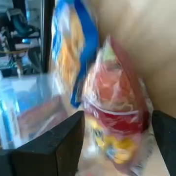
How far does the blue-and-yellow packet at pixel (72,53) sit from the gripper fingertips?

About 106mm straight-line.

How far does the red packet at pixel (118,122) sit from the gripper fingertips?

About 7mm straight-line.

